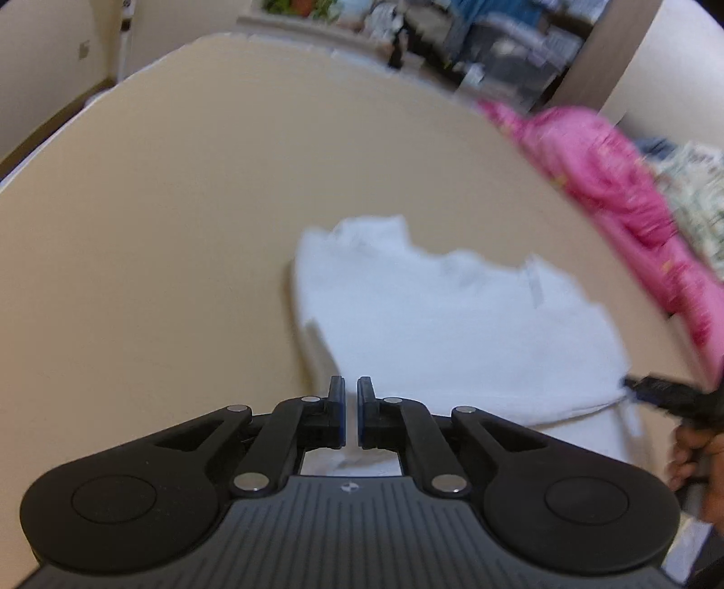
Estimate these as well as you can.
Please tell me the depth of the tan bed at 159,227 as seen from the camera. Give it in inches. Roughly 9.9 in.
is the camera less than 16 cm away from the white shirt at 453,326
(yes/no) No.
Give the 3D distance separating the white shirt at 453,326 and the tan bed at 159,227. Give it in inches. Roughly 10.3 in.
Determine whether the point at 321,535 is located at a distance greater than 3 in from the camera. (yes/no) No.
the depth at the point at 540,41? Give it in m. Roughly 1.354 m.
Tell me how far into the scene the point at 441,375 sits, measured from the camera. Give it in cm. Roughly 22.7 cm.
